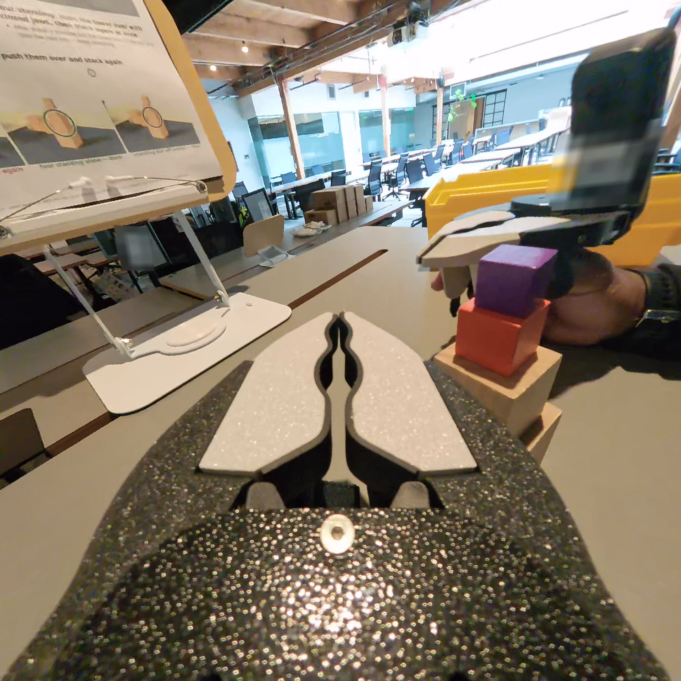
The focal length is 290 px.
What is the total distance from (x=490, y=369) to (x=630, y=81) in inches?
7.62

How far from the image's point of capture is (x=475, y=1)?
4311 mm

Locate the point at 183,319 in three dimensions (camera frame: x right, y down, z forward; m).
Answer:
(-0.229, -0.030, 0.417)

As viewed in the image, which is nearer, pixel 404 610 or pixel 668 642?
pixel 404 610

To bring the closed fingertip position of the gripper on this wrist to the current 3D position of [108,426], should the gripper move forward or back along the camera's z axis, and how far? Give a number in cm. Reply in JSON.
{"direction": "forward", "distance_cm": 11.3}

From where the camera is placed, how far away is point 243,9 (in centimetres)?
465.7

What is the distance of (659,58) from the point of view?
15.3 cm

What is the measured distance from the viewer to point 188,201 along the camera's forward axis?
351 mm

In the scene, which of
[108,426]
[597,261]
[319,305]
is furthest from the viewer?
[319,305]

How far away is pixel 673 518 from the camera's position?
0.469ft

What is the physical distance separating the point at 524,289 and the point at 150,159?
16.09 inches

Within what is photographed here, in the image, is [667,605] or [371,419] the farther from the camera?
[667,605]

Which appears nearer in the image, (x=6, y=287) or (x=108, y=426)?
(x=108, y=426)

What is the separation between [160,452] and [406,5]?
7127 mm

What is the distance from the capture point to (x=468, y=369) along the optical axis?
0.125 metres

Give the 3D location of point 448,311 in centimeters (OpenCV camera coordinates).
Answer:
(12.7, -3.5, 33.7)

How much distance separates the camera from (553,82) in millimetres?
4968

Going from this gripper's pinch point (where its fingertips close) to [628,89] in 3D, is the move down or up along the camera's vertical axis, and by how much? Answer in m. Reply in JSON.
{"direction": "up", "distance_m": 0.135}

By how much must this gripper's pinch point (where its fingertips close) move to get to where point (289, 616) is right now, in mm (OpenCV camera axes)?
(-7, 49, -103)

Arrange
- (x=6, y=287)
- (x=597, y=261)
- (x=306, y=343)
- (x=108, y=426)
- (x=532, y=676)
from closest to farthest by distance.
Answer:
1. (x=532, y=676)
2. (x=306, y=343)
3. (x=597, y=261)
4. (x=108, y=426)
5. (x=6, y=287)

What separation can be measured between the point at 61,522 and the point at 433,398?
10.07 inches

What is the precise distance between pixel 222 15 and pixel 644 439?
7300 mm

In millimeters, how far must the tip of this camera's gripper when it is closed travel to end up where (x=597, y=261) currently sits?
189

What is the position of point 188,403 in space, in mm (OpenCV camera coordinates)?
(-142, 59, 268)

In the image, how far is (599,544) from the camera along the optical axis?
139 mm

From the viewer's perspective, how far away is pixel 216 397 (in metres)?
0.082

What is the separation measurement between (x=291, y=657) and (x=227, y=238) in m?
2.727
